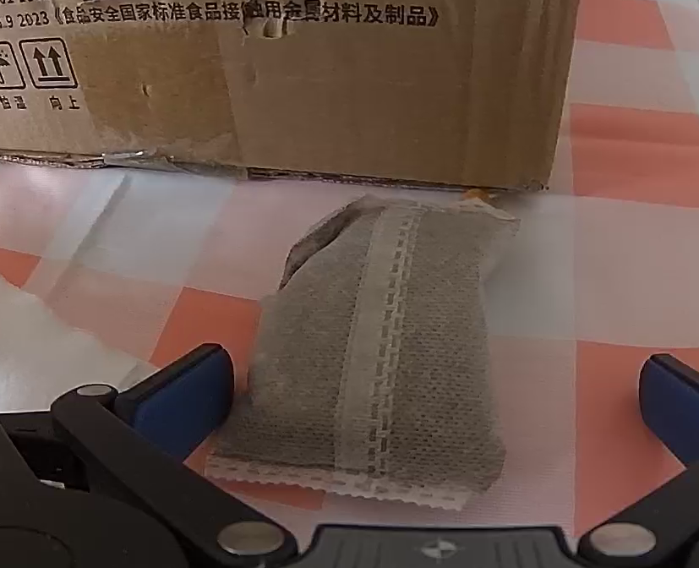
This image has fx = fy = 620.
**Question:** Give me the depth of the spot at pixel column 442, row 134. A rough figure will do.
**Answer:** 18 cm

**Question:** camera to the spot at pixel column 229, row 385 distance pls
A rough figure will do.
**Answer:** 14 cm

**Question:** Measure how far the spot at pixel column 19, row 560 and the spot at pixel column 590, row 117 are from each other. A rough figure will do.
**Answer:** 22 cm

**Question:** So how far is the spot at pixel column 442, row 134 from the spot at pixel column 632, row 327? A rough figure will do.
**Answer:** 8 cm

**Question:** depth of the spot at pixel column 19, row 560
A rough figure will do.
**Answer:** 5 cm

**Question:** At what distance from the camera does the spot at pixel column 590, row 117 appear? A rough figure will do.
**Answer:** 22 cm

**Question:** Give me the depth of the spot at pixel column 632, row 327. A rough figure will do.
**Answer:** 16 cm

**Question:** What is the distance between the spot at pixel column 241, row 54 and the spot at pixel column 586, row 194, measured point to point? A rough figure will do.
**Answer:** 12 cm

